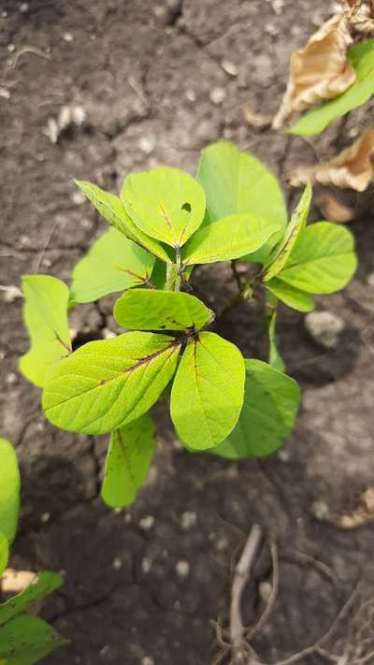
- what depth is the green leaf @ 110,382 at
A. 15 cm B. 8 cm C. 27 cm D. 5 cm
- C. 27 cm
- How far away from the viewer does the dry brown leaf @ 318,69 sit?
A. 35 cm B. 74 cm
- A. 35 cm
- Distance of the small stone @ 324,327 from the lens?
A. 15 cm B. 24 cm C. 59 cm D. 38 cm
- D. 38 cm
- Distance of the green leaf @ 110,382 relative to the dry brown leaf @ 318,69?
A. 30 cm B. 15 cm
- B. 15 cm
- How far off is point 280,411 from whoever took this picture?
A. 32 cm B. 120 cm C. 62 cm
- A. 32 cm
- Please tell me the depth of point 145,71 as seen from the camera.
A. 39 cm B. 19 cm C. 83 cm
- A. 39 cm
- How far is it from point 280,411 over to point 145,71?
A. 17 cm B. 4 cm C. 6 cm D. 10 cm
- A. 17 cm
